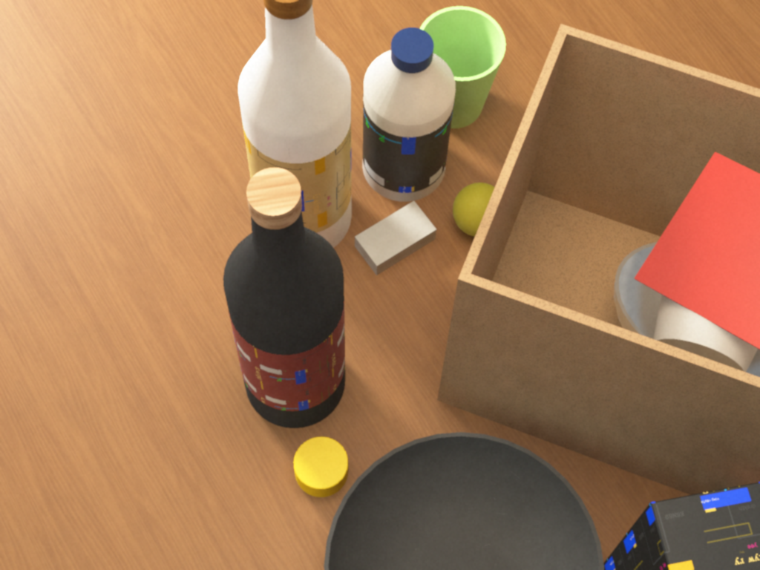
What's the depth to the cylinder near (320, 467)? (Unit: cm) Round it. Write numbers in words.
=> ninety-six centimetres
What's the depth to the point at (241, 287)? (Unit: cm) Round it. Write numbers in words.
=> eighty-one centimetres
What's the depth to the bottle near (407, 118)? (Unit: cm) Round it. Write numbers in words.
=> ninety-six centimetres
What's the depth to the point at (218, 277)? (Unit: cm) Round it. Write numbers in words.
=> one hundred four centimetres
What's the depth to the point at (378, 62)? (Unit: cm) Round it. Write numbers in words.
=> ninety-seven centimetres
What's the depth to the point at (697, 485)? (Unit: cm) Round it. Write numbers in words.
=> ninety-six centimetres
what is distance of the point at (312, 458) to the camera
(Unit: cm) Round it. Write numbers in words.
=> ninety-six centimetres
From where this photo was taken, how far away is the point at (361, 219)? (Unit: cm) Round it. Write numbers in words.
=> one hundred seven centimetres
